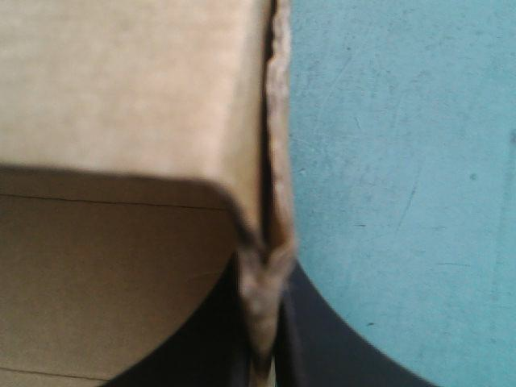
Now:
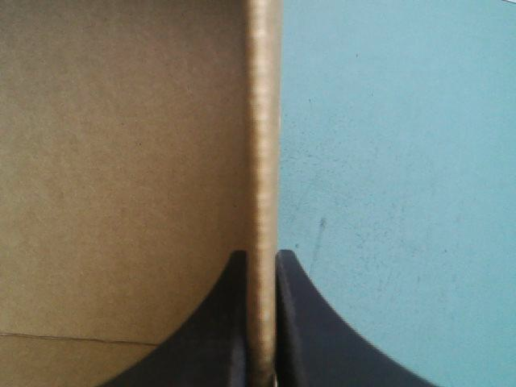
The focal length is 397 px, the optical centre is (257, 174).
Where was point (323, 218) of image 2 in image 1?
[514, 131]
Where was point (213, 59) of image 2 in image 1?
out of view
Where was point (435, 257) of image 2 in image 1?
out of view
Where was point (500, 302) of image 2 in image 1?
out of view
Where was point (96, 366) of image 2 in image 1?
out of view
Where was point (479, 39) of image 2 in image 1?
out of view
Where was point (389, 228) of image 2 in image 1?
out of view
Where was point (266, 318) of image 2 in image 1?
moved
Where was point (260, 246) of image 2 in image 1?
moved
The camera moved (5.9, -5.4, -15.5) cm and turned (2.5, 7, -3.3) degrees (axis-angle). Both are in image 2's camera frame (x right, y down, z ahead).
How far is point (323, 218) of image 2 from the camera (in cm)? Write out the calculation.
Same point in image 1: (514, 131)
Lens distortion: small
Without the rotation = (514, 131) rotated by (-2.5, -7, 3.3) degrees = (451, 163)
Parallax in x = 451 - 323 = 128 px
Pixels from centre = 451 - 257 = 194 px
Depth = (focal length · move right - pixels from centre · move ahead) / parallax = (397 · 5.9 - 194 · (-15.5)) / 128 = (2342.3 - (-3007)) / 128 = 5349.3 / 128 = 41.8 cm
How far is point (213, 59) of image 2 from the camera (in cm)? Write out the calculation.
Same point in image 1: out of view, so can't triangulate
Depth by eye ≈ 17.2 cm
